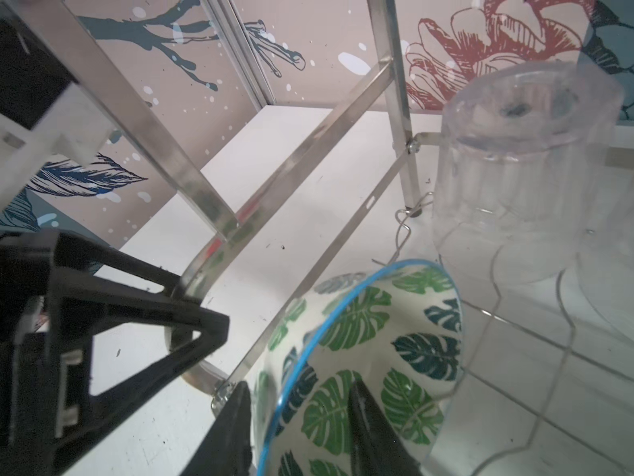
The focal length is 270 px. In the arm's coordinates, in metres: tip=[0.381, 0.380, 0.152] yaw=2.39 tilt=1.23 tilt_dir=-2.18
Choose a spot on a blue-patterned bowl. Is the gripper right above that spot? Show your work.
Blue-patterned bowl: at (375, 329)
Going straight down, the gripper lands at: (297, 393)
Gap right in the image ≈ 0.025 m
Gap up in the image ≈ 0.045 m
Image right, in the arm's axes = (cos(yaw), sin(yaw)) = (cos(2.39), sin(2.39)) = (-0.731, 0.683)
Image up, in the arm's axes = (-sin(yaw), cos(yaw)) = (-0.683, -0.731)
Move = gap right × image right + gap up × image up = 0.025 × (-0.731, 0.683) + 0.045 × (-0.683, -0.731) = (-0.049, -0.016) m
Target = tip + move = (0.381, 0.380) + (-0.049, -0.016) = (0.332, 0.364) m
Length of the move = √((-0.049)² + (-0.016)²) = 0.052 m
Lined up (within 0.02 m)? 0.052 ≥ 0.02, so no
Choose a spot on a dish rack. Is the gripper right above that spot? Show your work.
Dish rack: at (587, 418)
Going straight down, the gripper lands at: (297, 393)
Gap right in the image ≈ 0.129 m
Gap up in the image ≈ 0.007 m (as if seen from straight overhead; perspective puts the point's pixel below the landing spot)
Image right, in the arm's axes = (cos(yaw), sin(yaw)) = (cos(2.39), sin(2.39)) = (-0.731, 0.683)
Image up, in the arm's axes = (-sin(yaw), cos(yaw)) = (-0.683, -0.731)
Move = gap right × image right + gap up × image up = 0.129 × (-0.731, 0.683) + 0.007 × (-0.683, -0.731) = (-0.099, 0.083) m
Target = tip + move = (0.381, 0.380) + (-0.099, 0.083) = (0.282, 0.463) m
Length of the move = √((-0.099)² + 0.083²) = 0.129 m
Lined up (within 0.02 m)? 0.129 ≥ 0.02, so no
